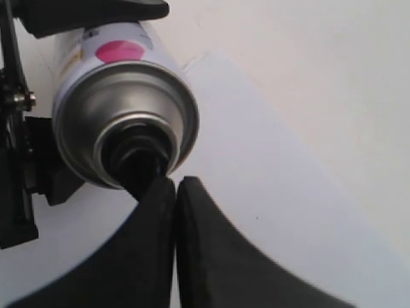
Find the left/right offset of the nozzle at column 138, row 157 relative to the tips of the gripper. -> For the nozzle at column 138, row 157: 0.5in to the left.
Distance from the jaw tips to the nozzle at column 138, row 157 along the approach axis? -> 1.1in from the fingertips.
